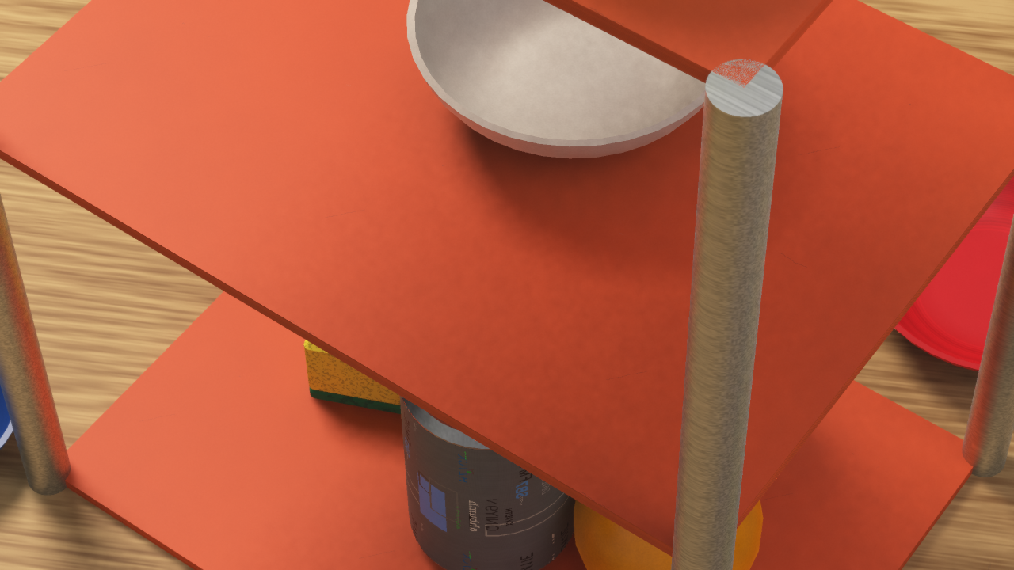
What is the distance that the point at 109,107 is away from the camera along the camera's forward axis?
3.253ft

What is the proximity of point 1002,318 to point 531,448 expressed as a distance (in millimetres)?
276

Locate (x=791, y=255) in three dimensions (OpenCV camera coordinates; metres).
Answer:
(0.102, -0.011, 0.944)

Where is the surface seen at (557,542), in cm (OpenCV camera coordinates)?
(2.2, 11.1, 112.8)

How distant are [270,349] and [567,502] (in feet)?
0.584

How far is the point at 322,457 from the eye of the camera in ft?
3.856

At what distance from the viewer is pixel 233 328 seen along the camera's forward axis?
122.0 centimetres

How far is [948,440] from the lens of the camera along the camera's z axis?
117.7 centimetres

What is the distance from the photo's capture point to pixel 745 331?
74.9cm

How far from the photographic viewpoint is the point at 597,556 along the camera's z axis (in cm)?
108.7

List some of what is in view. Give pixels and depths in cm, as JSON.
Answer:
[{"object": "bowl", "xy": [546, 77], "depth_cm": 99.2}]

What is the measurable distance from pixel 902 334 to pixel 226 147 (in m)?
0.359

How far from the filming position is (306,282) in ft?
3.082

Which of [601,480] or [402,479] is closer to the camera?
[601,480]

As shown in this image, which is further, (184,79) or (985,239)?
(985,239)

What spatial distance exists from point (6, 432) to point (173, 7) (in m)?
0.241

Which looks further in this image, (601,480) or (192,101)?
(192,101)

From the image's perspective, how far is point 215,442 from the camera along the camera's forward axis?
1.181 m
